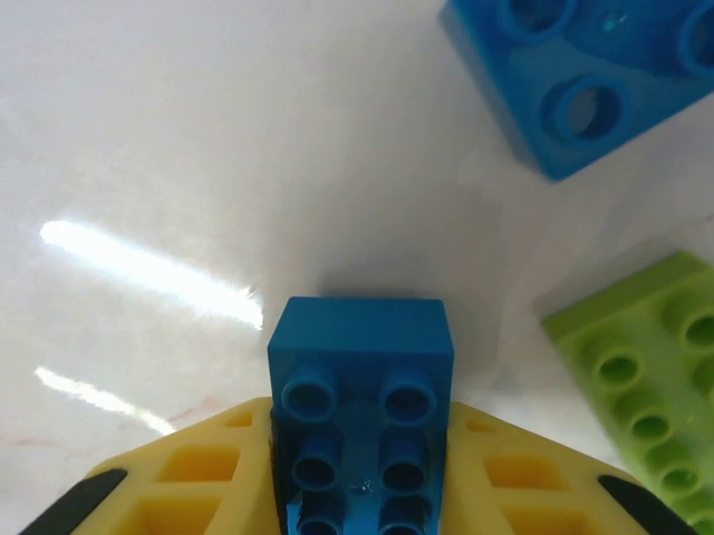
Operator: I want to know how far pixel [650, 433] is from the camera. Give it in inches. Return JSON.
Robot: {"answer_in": 3.5}
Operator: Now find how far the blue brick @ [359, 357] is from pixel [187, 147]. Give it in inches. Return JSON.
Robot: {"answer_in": 2.1}
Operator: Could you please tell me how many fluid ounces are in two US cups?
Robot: Two US cups equal 16 US fluid ounces.
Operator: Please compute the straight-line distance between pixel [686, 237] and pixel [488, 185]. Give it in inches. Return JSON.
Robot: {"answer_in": 1.6}
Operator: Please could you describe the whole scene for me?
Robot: A pale, glossy surface holds several studded toy bricks, with bright streaks of reflected light on the left. A blue brick sits between two yellow gripper fingers at the bottom, while another blue brick and a green one are partly in view on the right.
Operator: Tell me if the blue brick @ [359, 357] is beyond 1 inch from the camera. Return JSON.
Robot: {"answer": true}
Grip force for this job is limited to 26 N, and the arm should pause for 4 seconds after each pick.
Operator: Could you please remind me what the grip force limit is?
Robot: 26 N.
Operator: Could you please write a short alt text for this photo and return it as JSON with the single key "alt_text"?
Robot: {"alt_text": "Yellow gripper fingers around a blue toy brick, with another blue brick and a green one nearby on a pale, shiny surface."}
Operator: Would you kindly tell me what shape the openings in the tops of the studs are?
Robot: Round.
